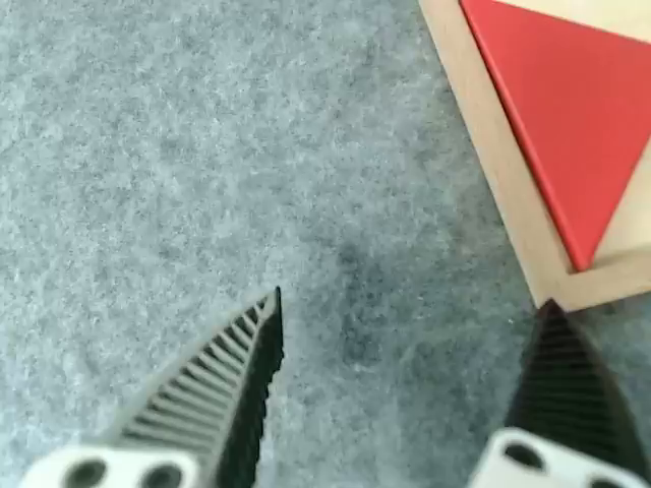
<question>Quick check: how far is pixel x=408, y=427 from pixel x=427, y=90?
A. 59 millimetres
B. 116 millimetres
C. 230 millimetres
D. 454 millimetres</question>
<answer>B. 116 millimetres</answer>
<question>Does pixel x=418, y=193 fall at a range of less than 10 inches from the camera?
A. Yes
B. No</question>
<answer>A. Yes</answer>
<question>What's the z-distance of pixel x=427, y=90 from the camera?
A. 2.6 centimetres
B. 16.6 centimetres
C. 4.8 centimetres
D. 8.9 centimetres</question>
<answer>B. 16.6 centimetres</answer>
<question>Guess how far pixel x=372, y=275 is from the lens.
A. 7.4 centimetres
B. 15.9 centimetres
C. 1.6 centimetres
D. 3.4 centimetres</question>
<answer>B. 15.9 centimetres</answer>
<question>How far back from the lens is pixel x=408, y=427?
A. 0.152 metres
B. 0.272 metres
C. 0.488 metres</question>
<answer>A. 0.152 metres</answer>
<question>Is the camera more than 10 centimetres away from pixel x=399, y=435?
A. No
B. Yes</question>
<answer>B. Yes</answer>
